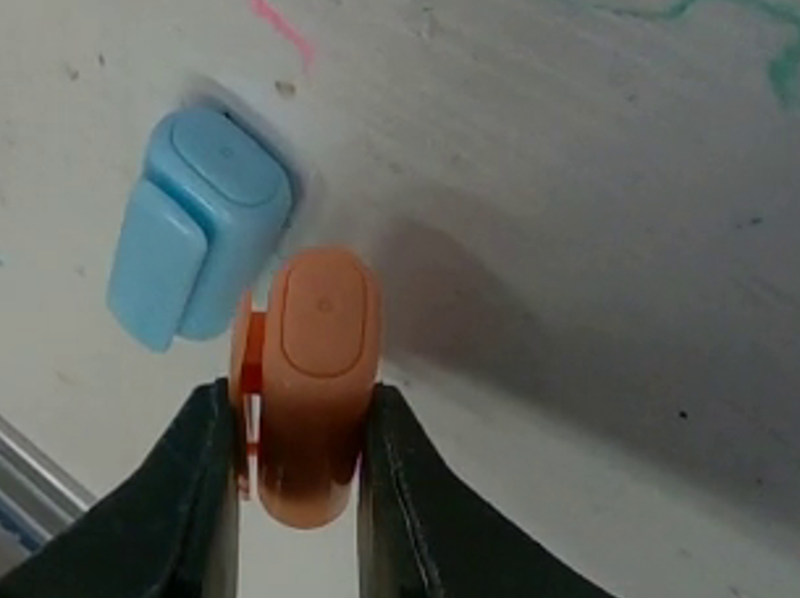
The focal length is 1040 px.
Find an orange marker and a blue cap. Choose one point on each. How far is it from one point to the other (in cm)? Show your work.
Orange marker: at (308, 355), depth: about 12.8 cm
Blue cap: at (211, 205), depth: about 14.7 cm
Offset in the image plane: about 2.3 cm
Depth offset = 14.7 - 12.8 = 1.9 cm
Distance = sqrt(offset in the image plane^2 + depth offset^2) = sqrt(2.3^2 + 1.9^2) = 3.0 cm
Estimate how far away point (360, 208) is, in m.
0.147
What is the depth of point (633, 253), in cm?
12.0
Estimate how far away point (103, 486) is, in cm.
28.5
